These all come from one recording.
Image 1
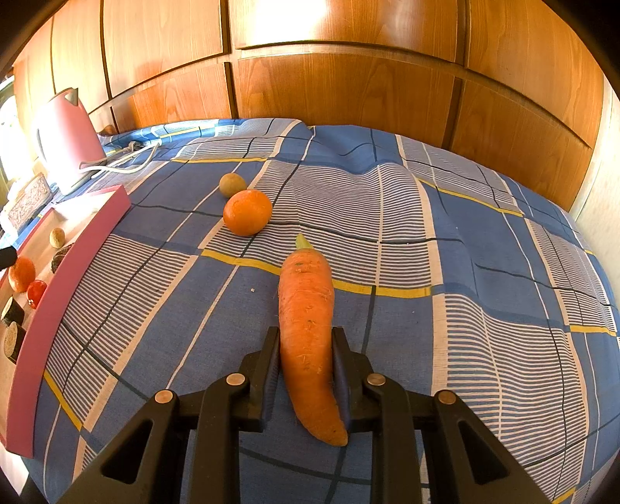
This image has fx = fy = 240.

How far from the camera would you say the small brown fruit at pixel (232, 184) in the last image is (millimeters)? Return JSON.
{"answer_mm": 209}
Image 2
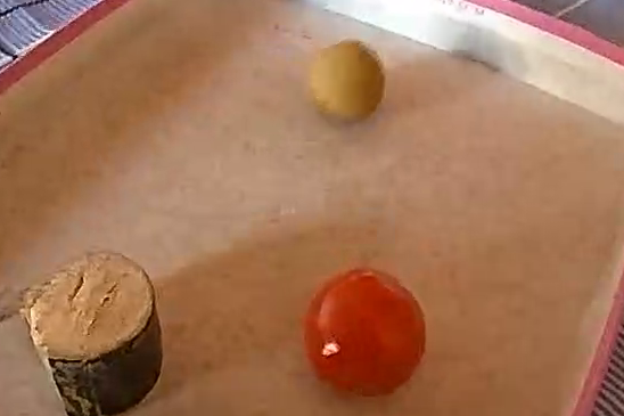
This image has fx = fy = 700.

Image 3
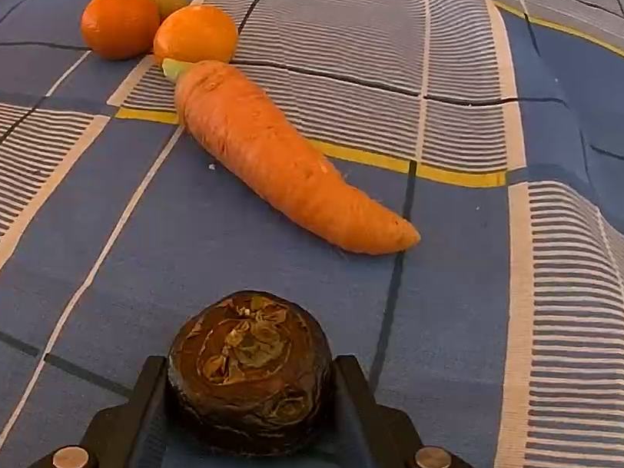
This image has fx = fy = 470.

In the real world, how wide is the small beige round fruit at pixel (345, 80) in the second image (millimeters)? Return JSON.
{"answer_mm": 25}
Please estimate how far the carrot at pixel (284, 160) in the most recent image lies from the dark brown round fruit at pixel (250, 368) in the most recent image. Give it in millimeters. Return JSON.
{"answer_mm": 71}
